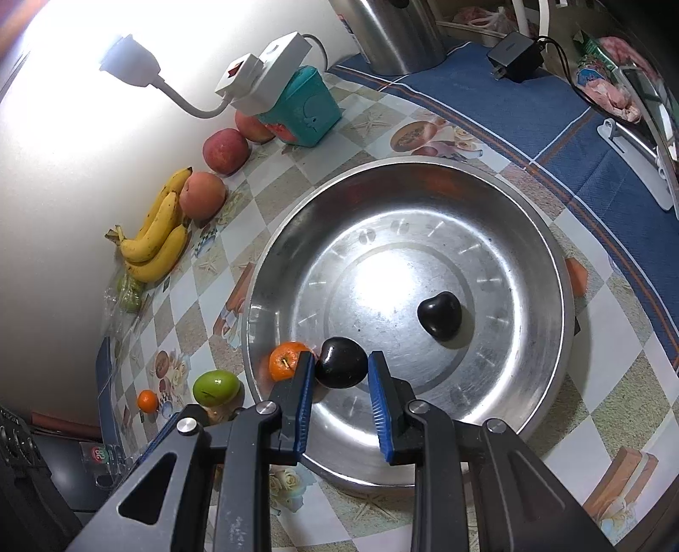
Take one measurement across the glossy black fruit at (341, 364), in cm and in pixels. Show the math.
Physical size ≈ 2.6 cm
Edge pixels: (339, 388), (344, 337)
Apparent size = √((344 − 339)² + (388 − 337)²) = 51 px
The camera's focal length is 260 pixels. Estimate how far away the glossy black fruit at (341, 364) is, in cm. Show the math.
Distance from the camera = focal length × physical size / apparent size = 260 × 2.6 / 51 = 13.3 cm
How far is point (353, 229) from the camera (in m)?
0.214
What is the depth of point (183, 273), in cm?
33.1
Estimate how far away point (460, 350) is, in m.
0.152
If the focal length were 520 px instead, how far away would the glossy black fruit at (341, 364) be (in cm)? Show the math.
Distance from the camera = focal length × physical size / apparent size = 520 × 2.6 / 51 = 26.5 cm
